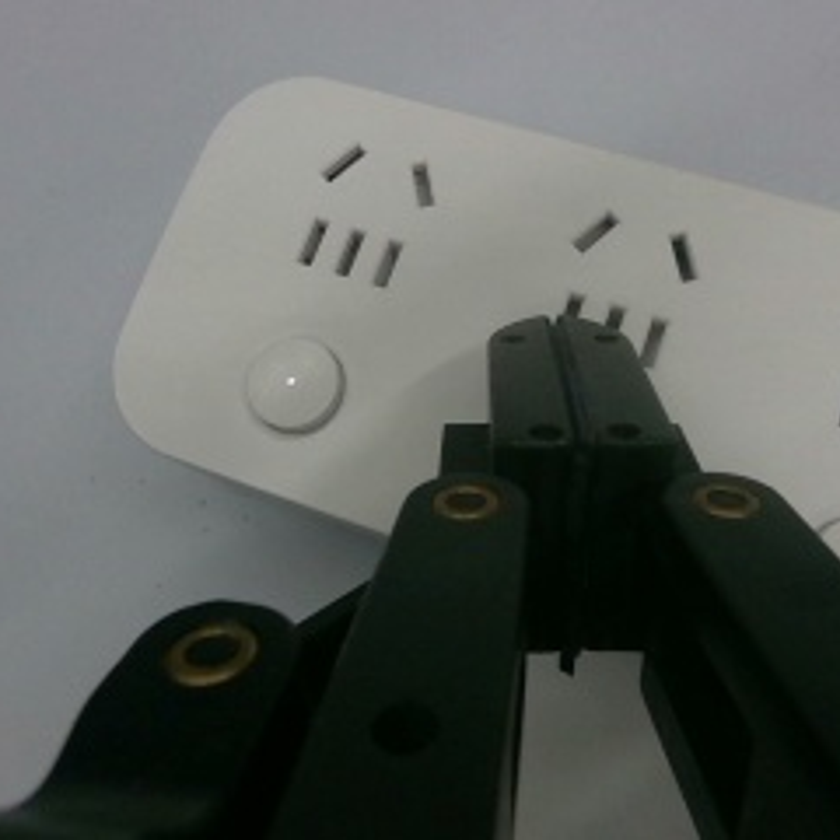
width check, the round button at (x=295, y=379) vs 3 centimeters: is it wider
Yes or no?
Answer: No
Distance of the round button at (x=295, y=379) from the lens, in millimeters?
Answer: Maybe 114 millimeters.
